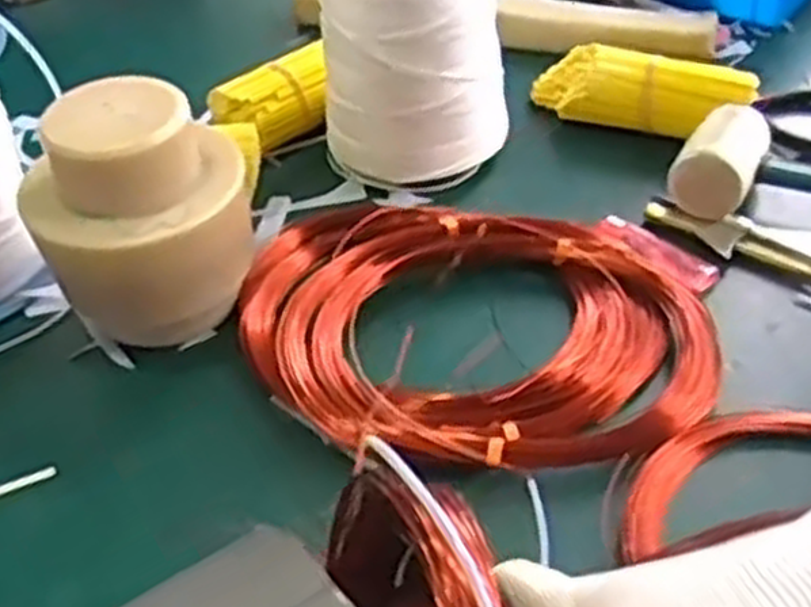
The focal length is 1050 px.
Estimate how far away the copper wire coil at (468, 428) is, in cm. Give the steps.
Opposite edges: (236, 316), (722, 365)
Physical span ≈ 26.0 cm
Span in pixels = √((722 - 236)² + (365 - 316)²) = 488 px
Depth = focal length · physical span / span in pixels = 1050 · 26.0 / 488 = 55.9 cm
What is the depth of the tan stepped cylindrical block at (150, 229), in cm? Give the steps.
Opposite edges: (136, 74), (136, 349)
Physical span ≈ 14.6 cm
Span in pixels = 349 - 74 = 275 px
Depth = focal length · physical span / span in pixels = 1050 · 14.6 / 275 = 55.7 cm
